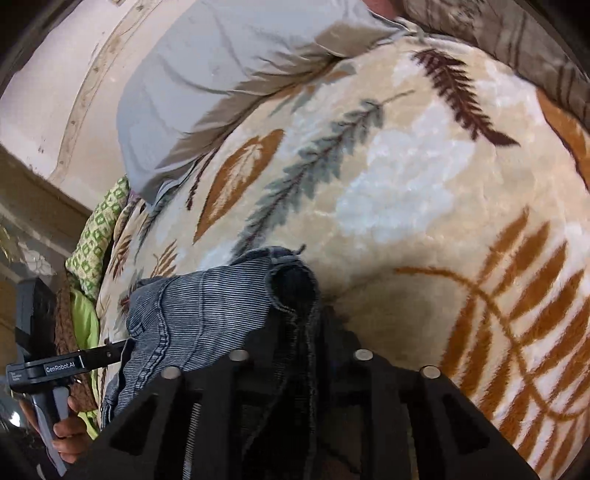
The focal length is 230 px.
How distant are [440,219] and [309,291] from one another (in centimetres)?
8.1

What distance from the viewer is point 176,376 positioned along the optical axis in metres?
0.063

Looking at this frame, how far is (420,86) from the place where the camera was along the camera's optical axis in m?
0.151

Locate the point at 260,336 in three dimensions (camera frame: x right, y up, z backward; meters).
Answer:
(-0.017, -0.036, -0.091)

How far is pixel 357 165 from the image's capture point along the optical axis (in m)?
0.157

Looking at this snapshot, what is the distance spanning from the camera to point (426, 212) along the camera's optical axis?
11.0 centimetres

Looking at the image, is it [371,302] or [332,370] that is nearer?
[332,370]

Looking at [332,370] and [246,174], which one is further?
[246,174]

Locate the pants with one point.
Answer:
[206, 306]

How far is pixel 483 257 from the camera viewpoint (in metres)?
0.082

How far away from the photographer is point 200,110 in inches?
11.84

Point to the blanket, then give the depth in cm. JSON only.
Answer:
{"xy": [423, 177], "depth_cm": 12.0}

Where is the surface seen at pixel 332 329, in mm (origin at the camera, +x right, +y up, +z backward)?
(14, -32, -92)

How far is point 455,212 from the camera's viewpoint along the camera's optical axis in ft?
0.326

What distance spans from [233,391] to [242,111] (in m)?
0.398

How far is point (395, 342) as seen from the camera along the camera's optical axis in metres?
0.093

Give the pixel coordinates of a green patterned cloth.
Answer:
[96, 240]

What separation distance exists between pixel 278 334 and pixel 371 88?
0.825ft

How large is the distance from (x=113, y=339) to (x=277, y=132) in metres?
0.494

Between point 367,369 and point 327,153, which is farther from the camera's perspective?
point 327,153
